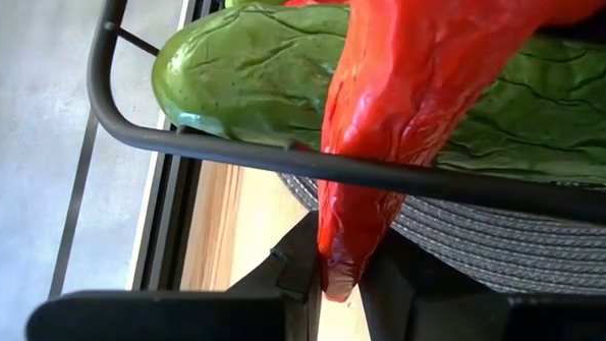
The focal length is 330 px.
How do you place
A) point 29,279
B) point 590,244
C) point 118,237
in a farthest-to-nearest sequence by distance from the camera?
point 29,279 > point 118,237 > point 590,244

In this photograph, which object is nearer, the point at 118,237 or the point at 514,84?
the point at 514,84

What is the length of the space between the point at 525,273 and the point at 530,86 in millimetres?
113

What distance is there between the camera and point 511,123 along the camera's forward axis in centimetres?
7.1

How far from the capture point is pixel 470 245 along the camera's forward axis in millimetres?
154

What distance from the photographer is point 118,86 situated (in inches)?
60.78

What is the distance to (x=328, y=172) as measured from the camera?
0.190 feet

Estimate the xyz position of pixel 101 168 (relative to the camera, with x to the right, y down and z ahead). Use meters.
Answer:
(-0.900, -0.009, 1.492)

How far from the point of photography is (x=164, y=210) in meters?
0.21

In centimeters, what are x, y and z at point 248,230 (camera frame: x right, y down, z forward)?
(-3.3, 3.6, 20.1)

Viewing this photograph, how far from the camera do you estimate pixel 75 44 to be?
1714mm

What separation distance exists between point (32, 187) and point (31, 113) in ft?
1.33

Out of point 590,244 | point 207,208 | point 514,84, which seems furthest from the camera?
point 207,208

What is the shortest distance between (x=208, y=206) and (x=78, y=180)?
64.48 inches

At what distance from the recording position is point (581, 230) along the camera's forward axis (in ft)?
0.46

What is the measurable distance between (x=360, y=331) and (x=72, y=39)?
6.965ft

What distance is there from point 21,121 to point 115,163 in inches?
29.81

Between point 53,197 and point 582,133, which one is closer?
point 582,133

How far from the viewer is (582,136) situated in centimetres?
6.9

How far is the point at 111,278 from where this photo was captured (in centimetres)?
137.5

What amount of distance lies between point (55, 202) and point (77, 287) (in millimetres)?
425

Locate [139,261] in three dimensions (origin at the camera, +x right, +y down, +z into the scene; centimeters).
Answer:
(-10.3, 5.7, 21.0)

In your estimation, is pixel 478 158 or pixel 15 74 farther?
pixel 15 74
